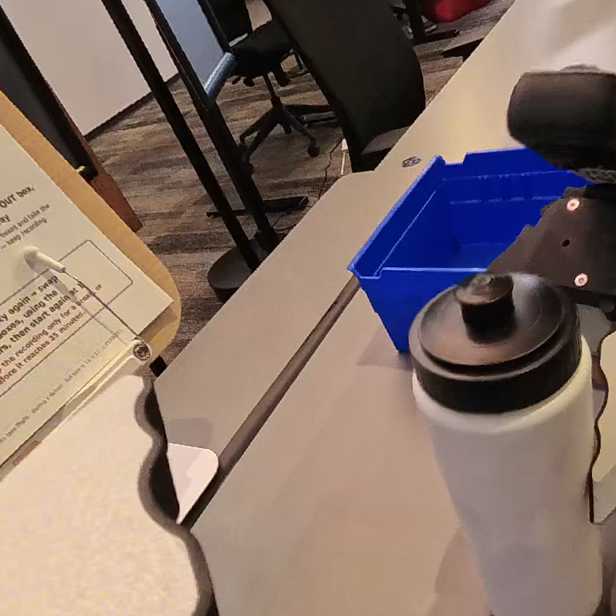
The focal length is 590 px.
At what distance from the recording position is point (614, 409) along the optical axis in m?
0.228

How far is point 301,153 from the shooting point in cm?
340.3

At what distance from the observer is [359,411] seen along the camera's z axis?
1.688 feet

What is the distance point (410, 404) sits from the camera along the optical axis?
1.631 ft

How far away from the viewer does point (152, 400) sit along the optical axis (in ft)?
0.383

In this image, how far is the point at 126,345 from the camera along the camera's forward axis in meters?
0.452

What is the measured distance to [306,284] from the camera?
0.739m

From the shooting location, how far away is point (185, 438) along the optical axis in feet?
1.902

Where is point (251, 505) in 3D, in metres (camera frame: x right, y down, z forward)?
(-0.044, 0.165, 0.473)

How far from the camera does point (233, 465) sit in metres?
0.525
